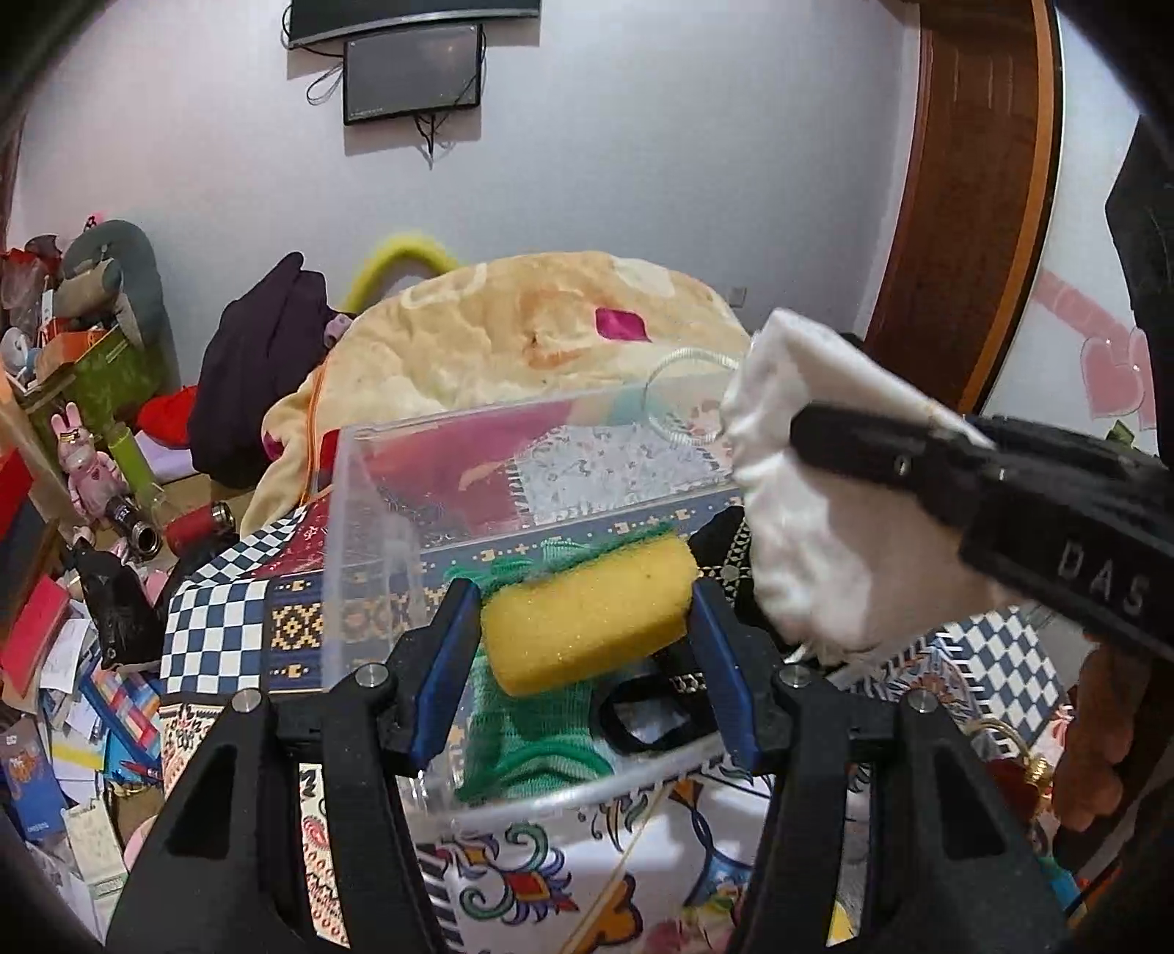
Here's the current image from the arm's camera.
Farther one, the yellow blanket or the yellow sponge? yellow blanket
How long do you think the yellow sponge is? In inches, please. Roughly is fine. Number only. 2
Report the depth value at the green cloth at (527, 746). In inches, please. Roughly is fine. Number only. 5
